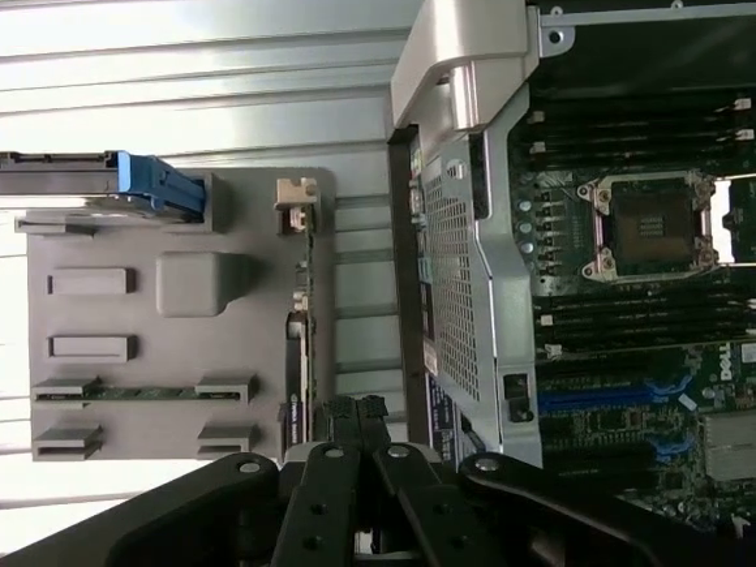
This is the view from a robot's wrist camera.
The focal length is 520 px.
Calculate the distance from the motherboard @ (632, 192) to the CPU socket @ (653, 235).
They're about 0.034 m apart.

